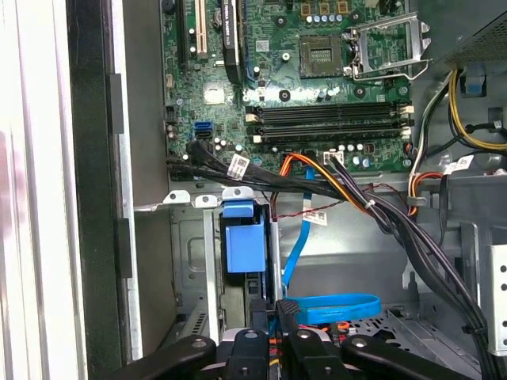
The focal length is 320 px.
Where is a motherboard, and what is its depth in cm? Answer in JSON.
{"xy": [263, 86], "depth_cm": 31.4}
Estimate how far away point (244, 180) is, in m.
0.256
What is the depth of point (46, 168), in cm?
33.9
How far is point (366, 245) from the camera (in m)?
0.332
